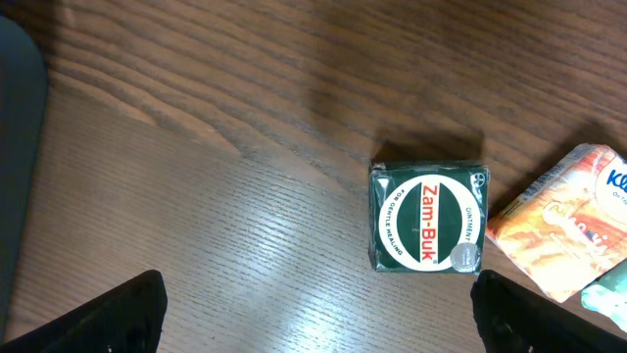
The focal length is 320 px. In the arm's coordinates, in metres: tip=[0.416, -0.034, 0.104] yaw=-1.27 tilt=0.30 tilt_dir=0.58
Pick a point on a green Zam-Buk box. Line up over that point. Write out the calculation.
Green Zam-Buk box: at (429, 194)
Where the gripper would land: (329, 201)
Offset right in the image ≈ 0.055 m
Offset up in the image ≈ 0.011 m
Image right, in the arm's axes = (cos(yaw), sin(yaw)) = (cos(-1.27), sin(-1.27)) = (0.296, -0.955)
Image up, in the arm's axes = (-sin(yaw), cos(yaw)) = (0.955, 0.296)
Move = offset right · image right + offset up · image up = 0.055 · (0.296, -0.955) + 0.011 · (0.955, 0.296) = (0.027, -0.049) m
New position = tip + move = (0.416, -0.034) + (0.027, -0.049) = (0.443, -0.083) m
Distance to move = √(0.027² + (-0.049)²) = 0.056 m
Lined up before the move (within 0.02 m)? 0.056 ≥ 0.02, so no
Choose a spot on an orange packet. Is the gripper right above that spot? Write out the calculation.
Orange packet: at (558, 231)
Where the gripper would land: (329, 201)
Offset right in the image ≈ 0.123 m
Offset up in the image ≈ -0.006 m
Image right, in the arm's axes = (cos(yaw), sin(yaw)) = (cos(-1.27), sin(-1.27)) = (0.296, -0.955)
Image up, in the arm's axes = (-sin(yaw), cos(yaw)) = (0.955, 0.296)
Move = offset right · image right + offset up · image up = 0.123 · (0.296, -0.955) + (-0.006) · (0.955, 0.296) = (0.031, -0.119) m
New position = tip + move = (0.416, -0.034) + (0.031, -0.119) = (0.447, -0.153) m
Distance to move = √(0.031² + (-0.119)²) = 0.123 m
Lined up (within 0.02 m)? 0.123 ≥ 0.02, so no
